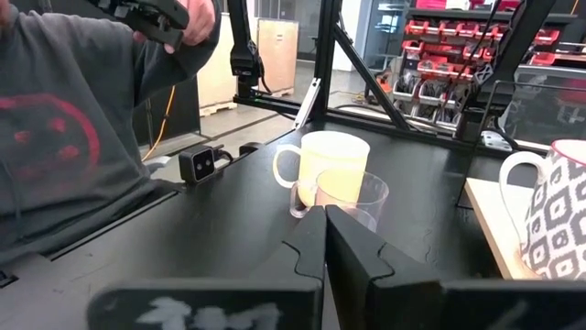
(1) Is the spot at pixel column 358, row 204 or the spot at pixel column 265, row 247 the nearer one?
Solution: The spot at pixel column 358, row 204
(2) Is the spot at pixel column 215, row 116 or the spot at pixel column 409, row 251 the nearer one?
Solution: The spot at pixel column 409, row 251
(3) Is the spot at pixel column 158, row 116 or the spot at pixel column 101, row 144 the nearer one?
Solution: The spot at pixel column 101, row 144
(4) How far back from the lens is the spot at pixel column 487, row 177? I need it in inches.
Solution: 21 inches
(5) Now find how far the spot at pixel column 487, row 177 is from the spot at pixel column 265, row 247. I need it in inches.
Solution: 17 inches
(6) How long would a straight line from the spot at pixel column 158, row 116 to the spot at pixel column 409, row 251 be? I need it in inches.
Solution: 98 inches
